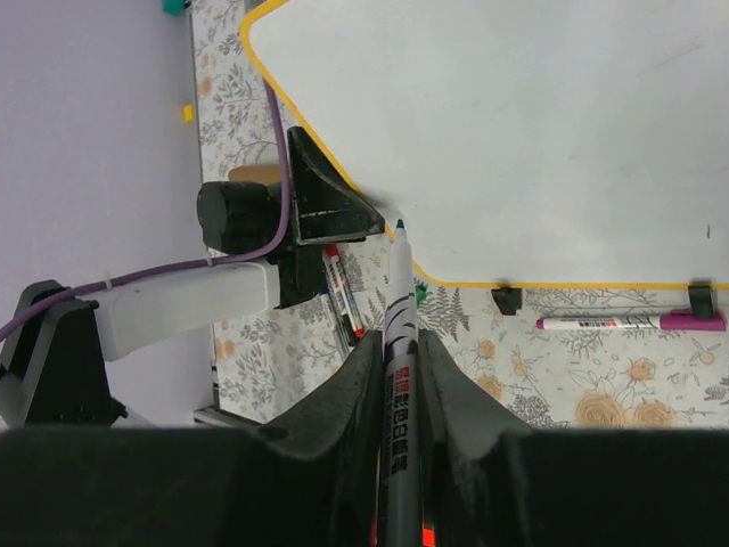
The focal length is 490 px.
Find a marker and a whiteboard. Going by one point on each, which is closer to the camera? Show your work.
Marker: pixel (678, 319), depth ≈ 35.8 cm
Whiteboard: pixel (611, 143), depth ≈ 27.3 cm
Compare the depths: 27.3 < 35.8
Closer to the camera: whiteboard
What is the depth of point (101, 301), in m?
0.392
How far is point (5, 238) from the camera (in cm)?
66.1
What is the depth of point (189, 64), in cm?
85.6
